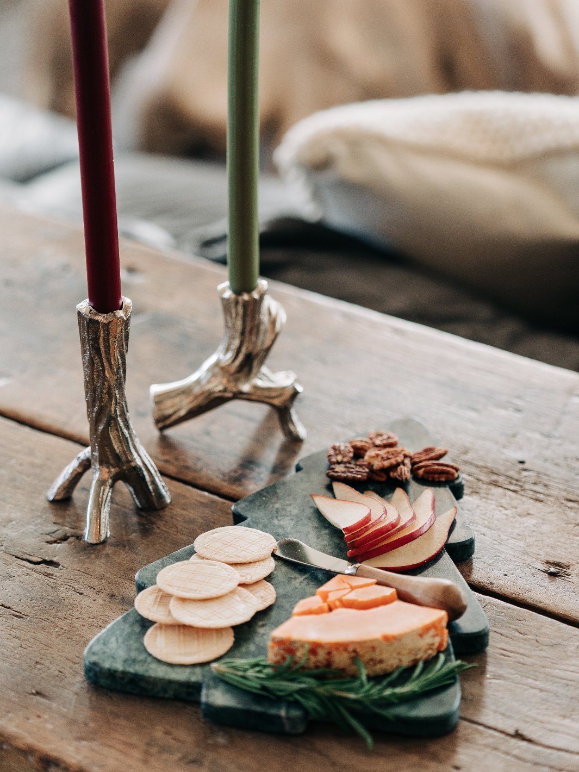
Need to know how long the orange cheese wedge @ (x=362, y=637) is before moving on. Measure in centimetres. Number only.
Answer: 10.4
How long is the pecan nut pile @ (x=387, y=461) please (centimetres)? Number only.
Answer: 9.7
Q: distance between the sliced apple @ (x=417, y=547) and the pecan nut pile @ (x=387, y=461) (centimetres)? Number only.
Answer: 9.3
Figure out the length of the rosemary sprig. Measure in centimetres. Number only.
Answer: 14.8
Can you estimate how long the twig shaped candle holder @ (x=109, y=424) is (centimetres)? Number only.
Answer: 16.0
